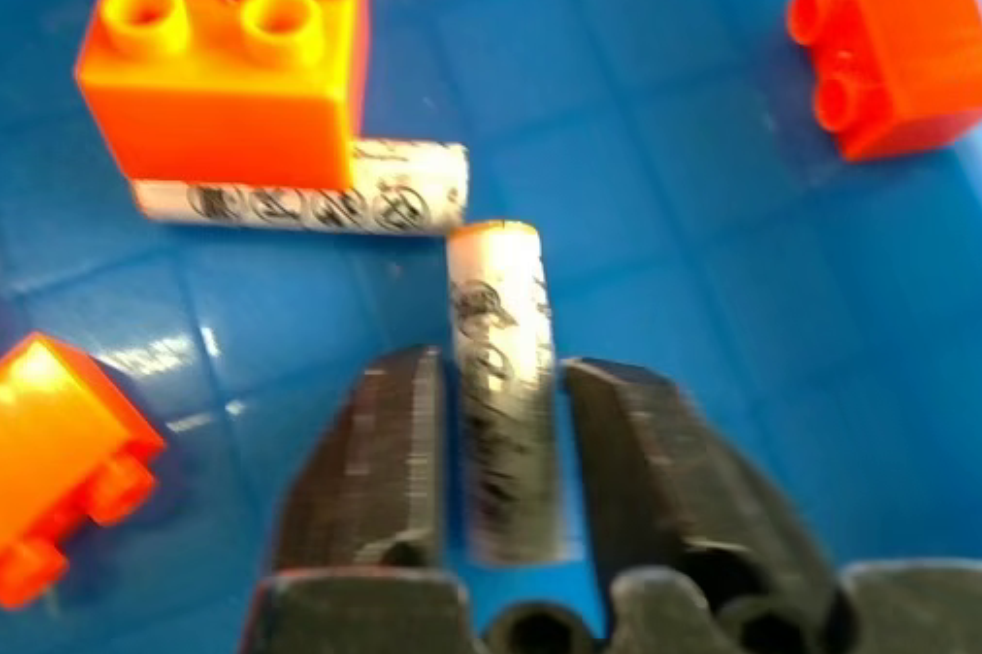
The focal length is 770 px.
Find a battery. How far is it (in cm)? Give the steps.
Position in the image: (499, 295)
Opposite edges: (493, 221), (521, 564)
Apparent size = sqrt((521 - 493)^2 + (564 - 221)^2) = 344 px
Actual size: about 4.8 cm
Distance = focal length * actual size / apparent size = 770 * 4.8 / 344 = 10.7 cm
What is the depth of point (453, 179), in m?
0.111
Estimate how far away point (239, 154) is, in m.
0.102
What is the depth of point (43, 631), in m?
0.107
